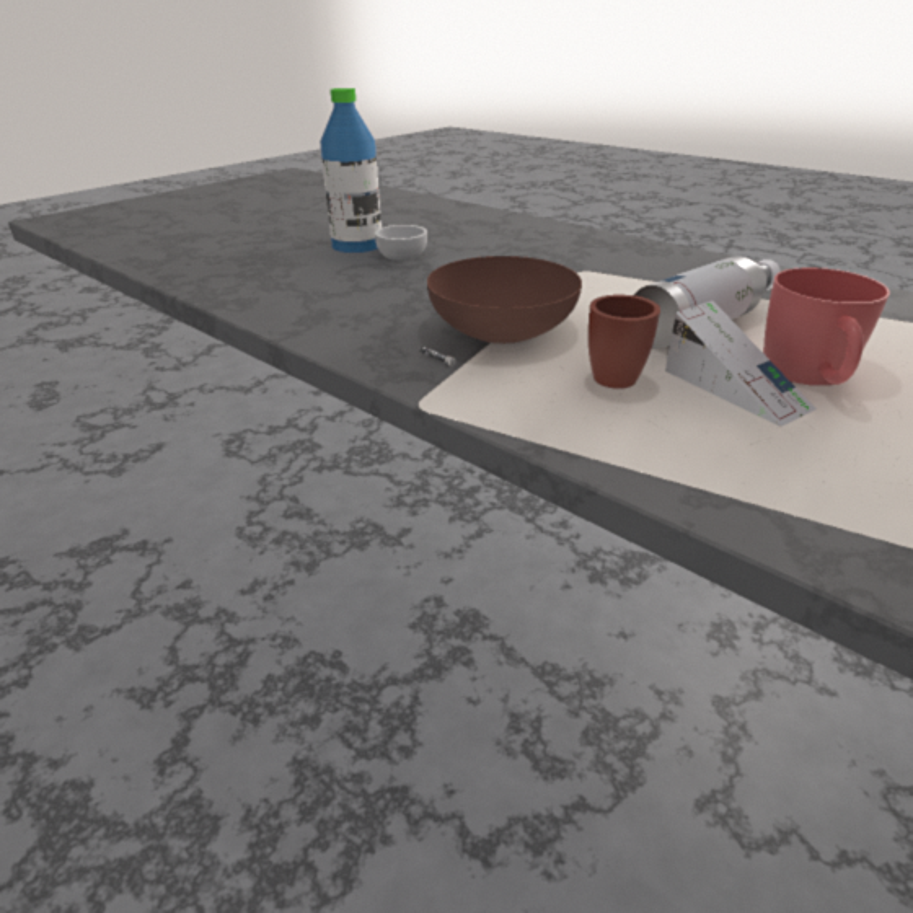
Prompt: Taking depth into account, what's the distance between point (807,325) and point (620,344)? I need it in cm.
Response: 15 cm

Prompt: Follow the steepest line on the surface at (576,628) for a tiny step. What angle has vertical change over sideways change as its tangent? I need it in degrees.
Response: 0 degrees

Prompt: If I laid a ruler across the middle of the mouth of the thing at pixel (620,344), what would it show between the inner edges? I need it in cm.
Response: 5 cm

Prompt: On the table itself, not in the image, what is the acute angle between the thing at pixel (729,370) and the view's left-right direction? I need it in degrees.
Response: 56 degrees

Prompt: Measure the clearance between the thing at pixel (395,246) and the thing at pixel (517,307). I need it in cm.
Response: 16 cm

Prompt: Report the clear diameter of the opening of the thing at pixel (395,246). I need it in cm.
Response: 6 cm

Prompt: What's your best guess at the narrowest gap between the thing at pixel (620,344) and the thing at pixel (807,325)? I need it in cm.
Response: 10 cm

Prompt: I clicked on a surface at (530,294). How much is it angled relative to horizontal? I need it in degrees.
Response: 44 degrees

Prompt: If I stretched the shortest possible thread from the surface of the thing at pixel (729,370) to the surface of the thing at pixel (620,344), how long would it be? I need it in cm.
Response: 2 cm

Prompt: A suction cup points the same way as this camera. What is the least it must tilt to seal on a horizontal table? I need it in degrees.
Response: 56 degrees

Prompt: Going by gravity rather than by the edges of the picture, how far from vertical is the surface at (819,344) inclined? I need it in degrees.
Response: 6 degrees

